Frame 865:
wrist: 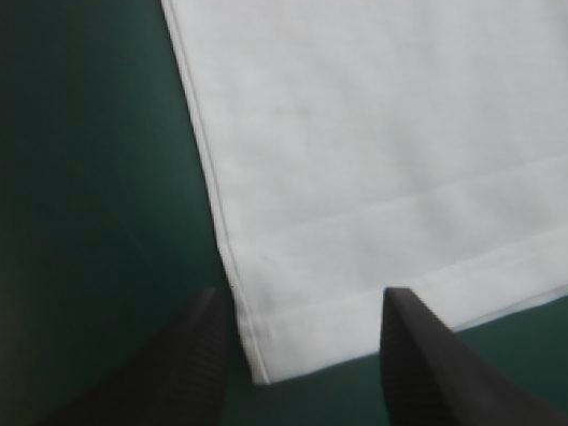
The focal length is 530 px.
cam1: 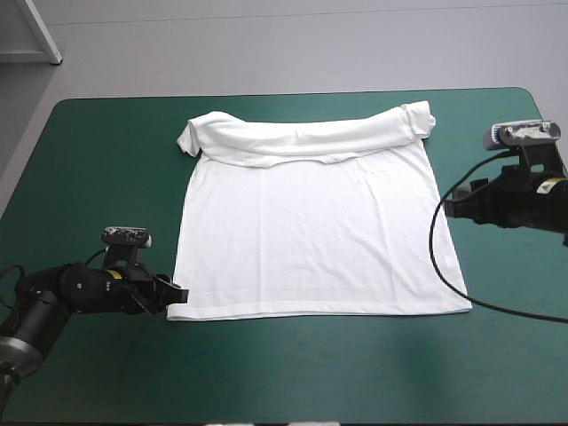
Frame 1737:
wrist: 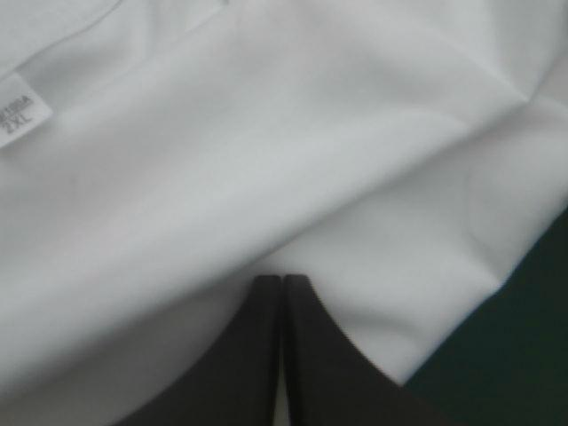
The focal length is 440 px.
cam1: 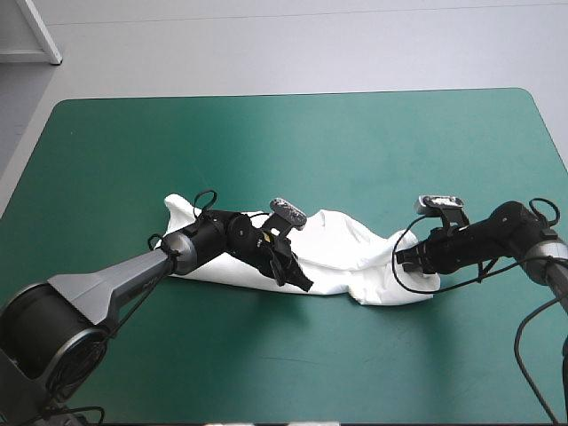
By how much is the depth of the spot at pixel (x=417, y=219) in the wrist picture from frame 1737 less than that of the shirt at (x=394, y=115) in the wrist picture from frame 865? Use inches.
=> 2.2 inches.
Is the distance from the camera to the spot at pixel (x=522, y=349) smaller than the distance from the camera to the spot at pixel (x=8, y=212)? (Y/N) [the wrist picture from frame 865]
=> N.
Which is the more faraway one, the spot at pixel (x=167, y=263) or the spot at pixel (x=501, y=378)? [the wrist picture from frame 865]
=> The spot at pixel (x=167, y=263).
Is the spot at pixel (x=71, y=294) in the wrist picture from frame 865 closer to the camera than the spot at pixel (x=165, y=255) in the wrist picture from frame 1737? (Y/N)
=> N.
